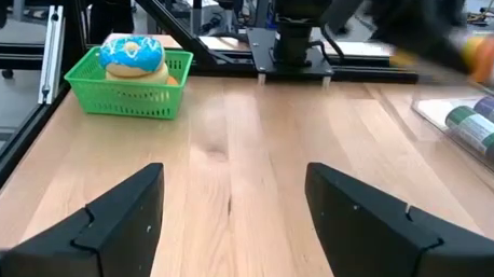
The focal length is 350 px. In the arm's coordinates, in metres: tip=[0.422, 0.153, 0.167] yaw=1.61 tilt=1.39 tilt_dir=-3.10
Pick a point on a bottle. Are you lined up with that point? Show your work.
Bottle: at (470, 126)
Spot straight below the gripper: below the image
Error right in the image ≈ 0.303 m
Error up in the image ≈ 0.264 m
Image right, in the arm's axes = (cos(yaw), sin(yaw)) = (cos(1.61), sin(1.61)) = (-0.039, 0.999)
Image up, in the arm's axes = (-sin(yaw), cos(yaw)) = (-0.999, -0.039)
Move = error right * image right + error up * image up = 0.303 * (-0.039, 0.999) + 0.264 * (-0.999, -0.039) = (-0.276, 0.292) m
Goal = tip + move = (0.422, 0.153) + (-0.276, 0.292) = (0.146, 0.445) m
Length of the move = sqrt((-0.276)^2 + 0.292^2) = 0.402 m
Lined up (within 0.02 m)? 0.402 >= 0.02, so no
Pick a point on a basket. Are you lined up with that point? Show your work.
Basket: at (108, 97)
Spot straight below the gripper: below the image
Error right in the image ≈ -0.133 m
Error up in the image ≈ 0.304 m
Image right, in the arm's axes = (cos(yaw), sin(yaw)) = (cos(1.61), sin(1.61)) = (-0.039, 0.999)
Image up, in the arm's axes = (-sin(yaw), cos(yaw)) = (-0.999, -0.039)
Move = error right * image right + error up * image up = -0.133 * (-0.039, 0.999) + 0.304 * (-0.999, -0.039) = (-0.299, -0.145) m
Goal = tip + move = (0.422, 0.153) + (-0.299, -0.145) = (0.123, 0.008) m
Length of the move = sqrt((-0.299)^2 + (-0.145)^2) = 0.332 m
Lined up (within 0.02 m)? 0.332 >= 0.02, so no
